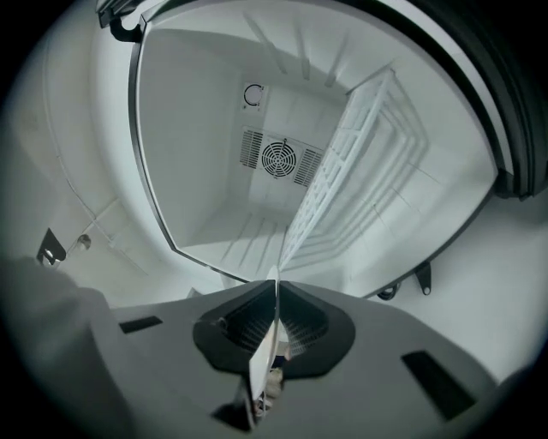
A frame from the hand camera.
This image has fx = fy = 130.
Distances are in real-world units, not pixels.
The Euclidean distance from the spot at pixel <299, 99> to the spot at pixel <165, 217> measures 0.33 m.
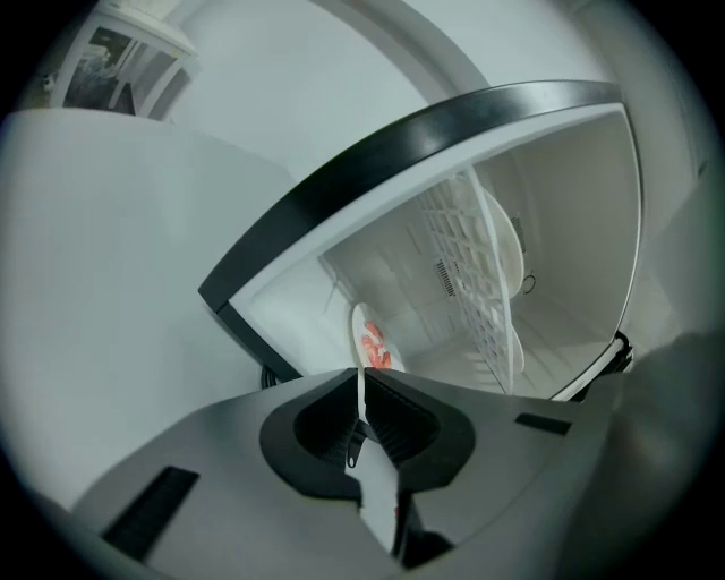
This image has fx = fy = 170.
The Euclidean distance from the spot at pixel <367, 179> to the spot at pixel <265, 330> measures 0.11 m.
